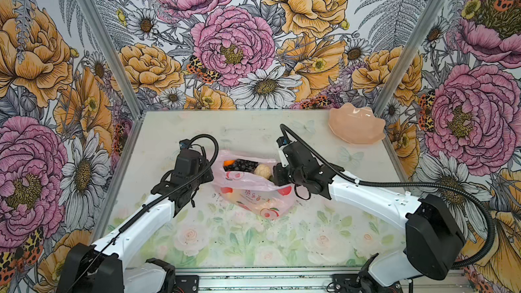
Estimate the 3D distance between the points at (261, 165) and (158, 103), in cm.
63.2
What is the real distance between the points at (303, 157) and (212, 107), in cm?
73.3
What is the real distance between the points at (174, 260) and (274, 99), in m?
0.800
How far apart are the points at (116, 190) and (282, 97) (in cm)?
82.6
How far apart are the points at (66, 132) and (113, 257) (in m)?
0.545
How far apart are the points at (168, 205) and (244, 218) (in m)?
0.401
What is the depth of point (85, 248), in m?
0.430
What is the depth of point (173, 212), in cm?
59.1
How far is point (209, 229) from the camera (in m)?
0.875
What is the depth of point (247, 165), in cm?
97.8
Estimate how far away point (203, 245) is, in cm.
83.8
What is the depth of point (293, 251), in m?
0.829
